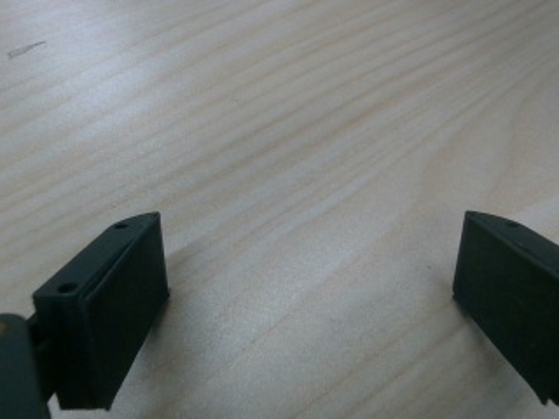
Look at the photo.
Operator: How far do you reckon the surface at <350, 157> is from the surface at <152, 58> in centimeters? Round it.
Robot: That's roughly 9cm.
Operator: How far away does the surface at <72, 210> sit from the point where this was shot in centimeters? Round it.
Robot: Estimated at 11cm.
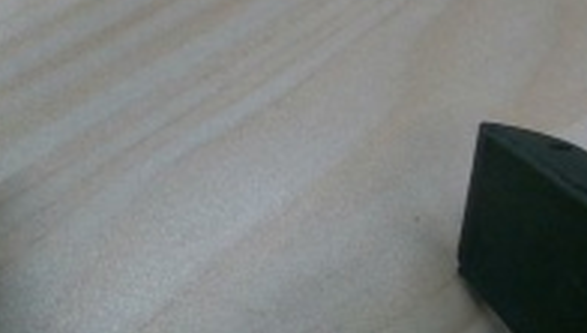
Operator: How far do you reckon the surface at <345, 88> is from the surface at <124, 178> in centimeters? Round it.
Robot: That's roughly 4cm.
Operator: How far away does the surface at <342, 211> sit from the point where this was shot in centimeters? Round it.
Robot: Estimated at 11cm.
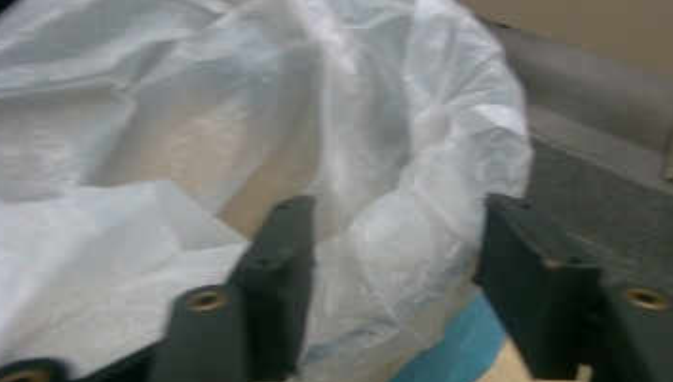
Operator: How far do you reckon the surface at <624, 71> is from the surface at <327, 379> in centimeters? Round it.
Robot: That's roughly 222cm.
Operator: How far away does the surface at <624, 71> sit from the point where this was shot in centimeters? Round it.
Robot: Estimated at 178cm.
